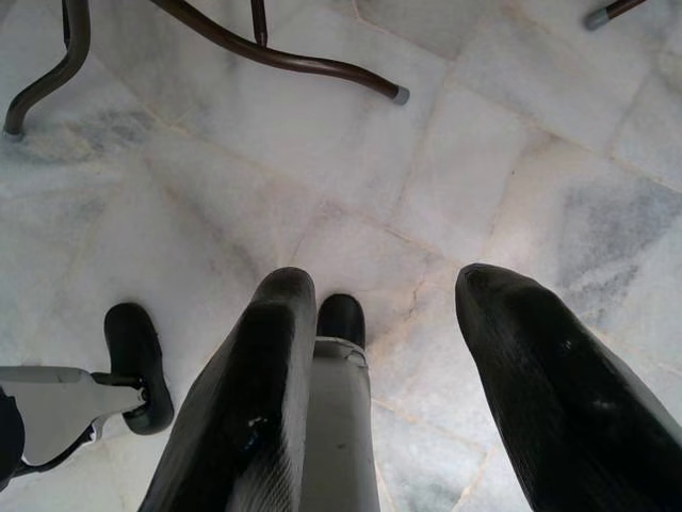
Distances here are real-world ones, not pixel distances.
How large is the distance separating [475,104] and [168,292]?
1.863 ft

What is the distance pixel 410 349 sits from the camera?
648 mm

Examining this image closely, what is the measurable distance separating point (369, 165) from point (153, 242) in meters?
0.359

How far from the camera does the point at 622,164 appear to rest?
0.677 m

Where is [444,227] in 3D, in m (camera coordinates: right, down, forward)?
(0.158, -0.032, 0.668)

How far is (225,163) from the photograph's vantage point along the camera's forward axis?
68.8 centimetres

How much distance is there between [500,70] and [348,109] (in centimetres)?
25.2

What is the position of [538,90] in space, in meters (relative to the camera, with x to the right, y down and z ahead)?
(0.315, -0.254, 0.693)

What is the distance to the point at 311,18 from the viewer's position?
71.1 cm

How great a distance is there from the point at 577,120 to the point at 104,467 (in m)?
0.907

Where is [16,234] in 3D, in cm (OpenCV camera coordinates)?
(-51.9, -2.3, 68.5)

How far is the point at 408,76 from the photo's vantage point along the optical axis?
69.7cm

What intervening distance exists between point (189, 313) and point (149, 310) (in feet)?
0.204

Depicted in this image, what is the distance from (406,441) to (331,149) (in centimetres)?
45.6

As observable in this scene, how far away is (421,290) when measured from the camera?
657 millimetres

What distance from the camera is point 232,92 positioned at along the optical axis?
0.700m

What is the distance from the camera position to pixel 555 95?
69.2cm

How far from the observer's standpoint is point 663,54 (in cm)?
69.8
